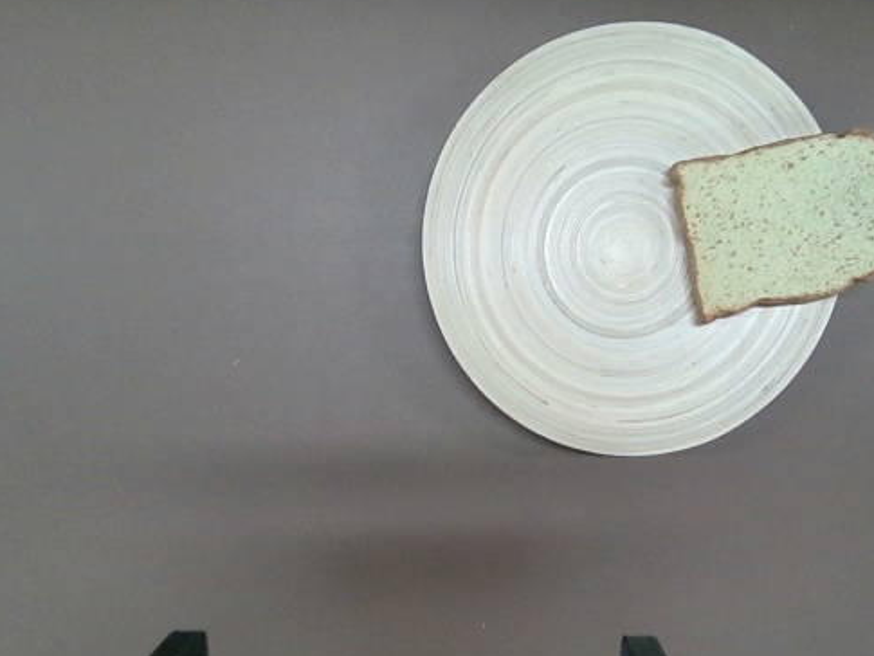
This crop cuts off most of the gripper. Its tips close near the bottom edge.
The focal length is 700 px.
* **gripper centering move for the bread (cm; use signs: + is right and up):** [23.5, 14.5]
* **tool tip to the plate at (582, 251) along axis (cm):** 36.6
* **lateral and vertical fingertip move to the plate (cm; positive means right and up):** [9.9, 12.9]
